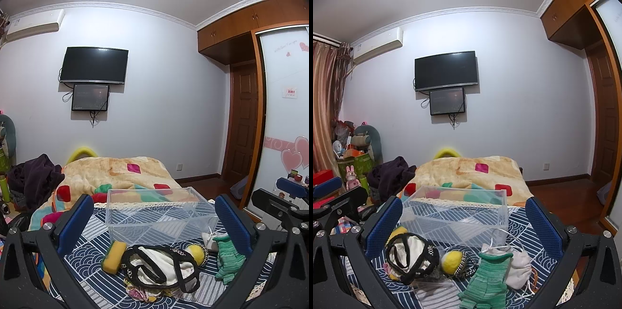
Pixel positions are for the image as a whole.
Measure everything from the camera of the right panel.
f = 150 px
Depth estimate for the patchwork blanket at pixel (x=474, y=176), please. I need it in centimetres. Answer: Roughly 80.3 centimetres
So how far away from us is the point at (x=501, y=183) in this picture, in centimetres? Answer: Roughly 75.1 centimetres
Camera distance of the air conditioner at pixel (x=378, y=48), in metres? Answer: Roughly 1.353 metres
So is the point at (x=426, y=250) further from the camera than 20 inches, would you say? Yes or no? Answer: No
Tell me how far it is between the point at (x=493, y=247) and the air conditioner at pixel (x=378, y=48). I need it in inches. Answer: Roughly 92.8 inches
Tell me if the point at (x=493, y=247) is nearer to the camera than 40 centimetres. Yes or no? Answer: Yes
